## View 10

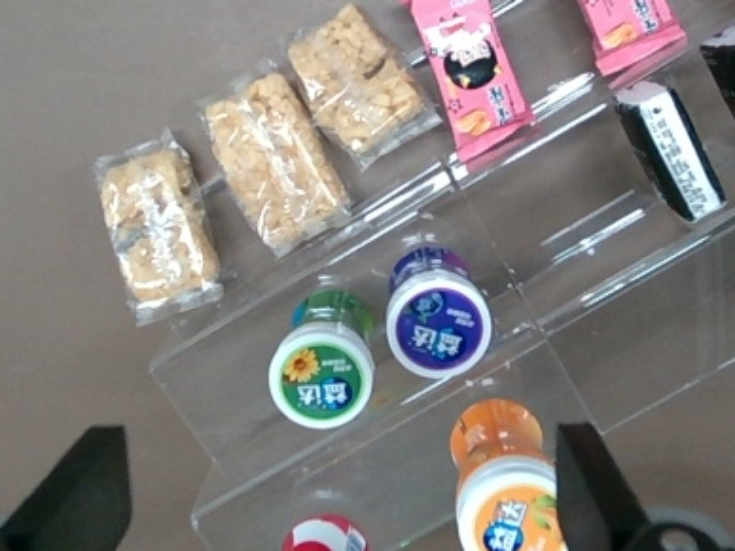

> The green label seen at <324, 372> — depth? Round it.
That's 0.38 m.
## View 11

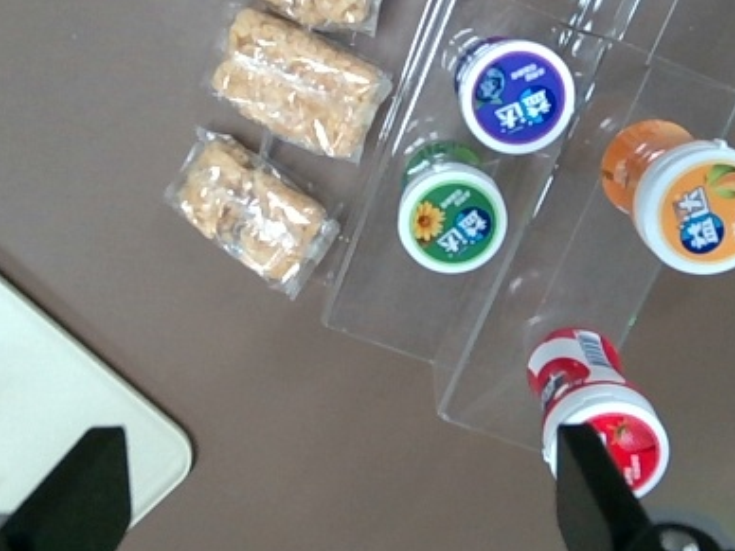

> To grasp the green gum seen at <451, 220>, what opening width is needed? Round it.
I'd estimate 0.05 m.
